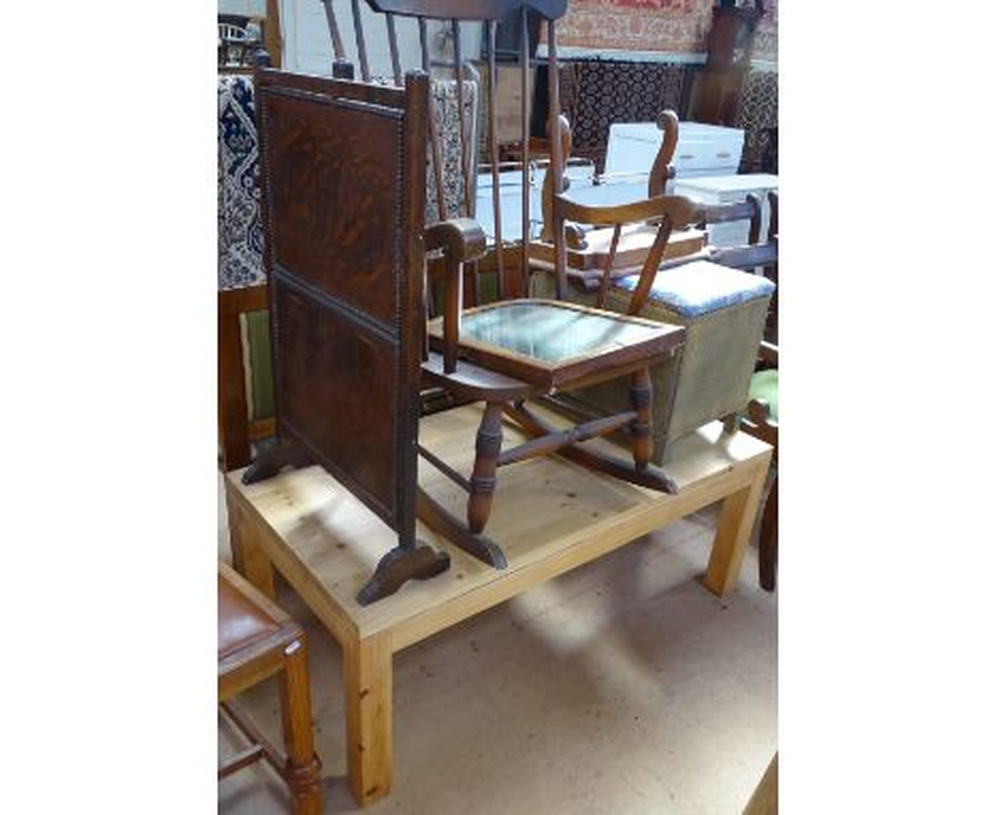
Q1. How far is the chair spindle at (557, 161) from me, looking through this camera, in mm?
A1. 2328 mm.

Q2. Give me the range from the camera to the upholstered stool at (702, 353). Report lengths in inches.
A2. 92.8 in.

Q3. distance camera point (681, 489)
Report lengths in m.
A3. 2.328 m.

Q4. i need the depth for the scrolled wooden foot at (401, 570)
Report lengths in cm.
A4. 192.2 cm.

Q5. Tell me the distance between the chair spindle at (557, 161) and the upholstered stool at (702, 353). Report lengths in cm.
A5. 52.3 cm.

